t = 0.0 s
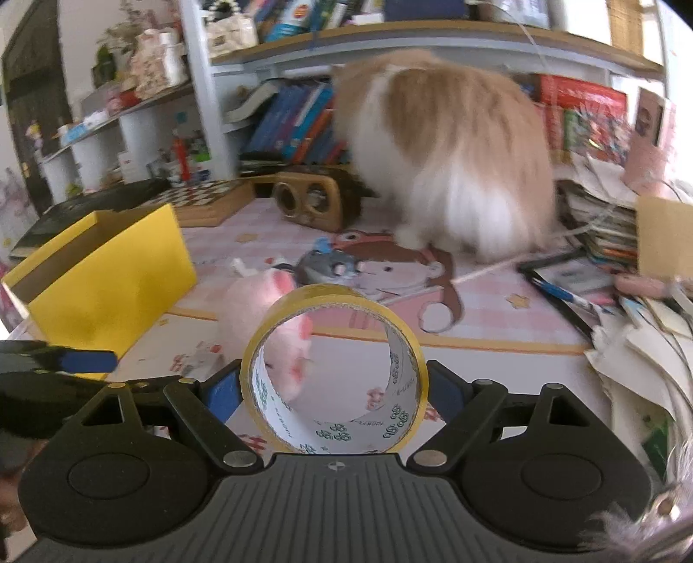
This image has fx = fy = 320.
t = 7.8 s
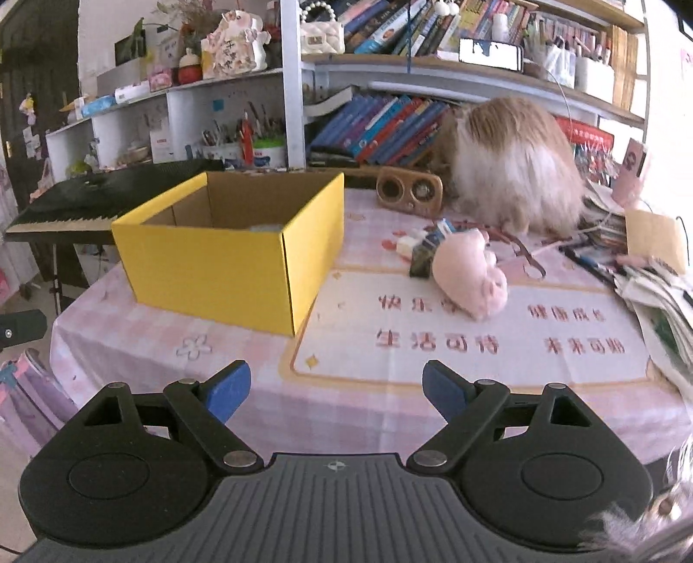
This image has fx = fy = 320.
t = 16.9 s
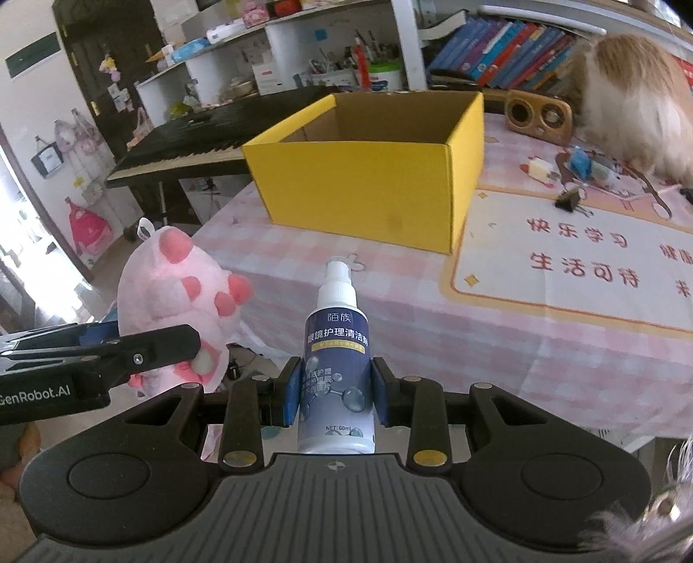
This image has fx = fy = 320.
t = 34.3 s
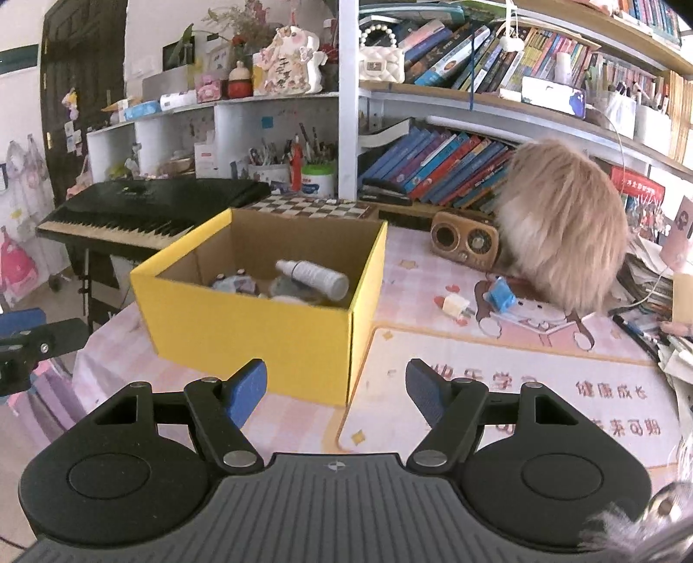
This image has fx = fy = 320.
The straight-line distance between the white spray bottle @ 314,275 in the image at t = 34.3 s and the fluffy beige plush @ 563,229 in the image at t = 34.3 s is 15.2 inches.
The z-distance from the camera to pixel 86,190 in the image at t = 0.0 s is 37.6 inches.
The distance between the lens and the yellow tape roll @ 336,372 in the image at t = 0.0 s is 10.4 inches.
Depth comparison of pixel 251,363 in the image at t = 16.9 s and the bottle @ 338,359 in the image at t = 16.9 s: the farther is pixel 251,363 in the image at t = 16.9 s.
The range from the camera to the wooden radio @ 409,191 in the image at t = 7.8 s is 23.0 inches.
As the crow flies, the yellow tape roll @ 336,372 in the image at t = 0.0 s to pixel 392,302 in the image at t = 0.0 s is 4.1 inches.
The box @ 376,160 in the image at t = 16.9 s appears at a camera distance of 10.6 inches.
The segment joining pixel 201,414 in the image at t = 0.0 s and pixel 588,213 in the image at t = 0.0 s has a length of 18.2 inches.
